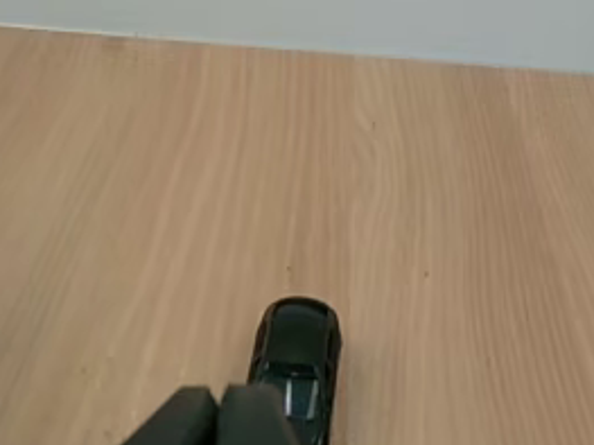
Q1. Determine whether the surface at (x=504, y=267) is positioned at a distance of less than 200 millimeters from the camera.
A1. no

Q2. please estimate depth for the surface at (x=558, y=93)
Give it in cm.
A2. I'd say 46.3 centimeters.

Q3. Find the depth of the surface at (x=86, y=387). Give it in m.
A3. Somewhere near 0.286 meters.

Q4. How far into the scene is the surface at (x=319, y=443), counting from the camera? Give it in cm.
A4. The camera is 25.5 centimeters from the surface at (x=319, y=443).

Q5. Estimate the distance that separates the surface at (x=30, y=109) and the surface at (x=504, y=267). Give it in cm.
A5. Somewhere around 23.3 centimeters.

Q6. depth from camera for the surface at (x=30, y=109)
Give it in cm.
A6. 41.9 centimeters.

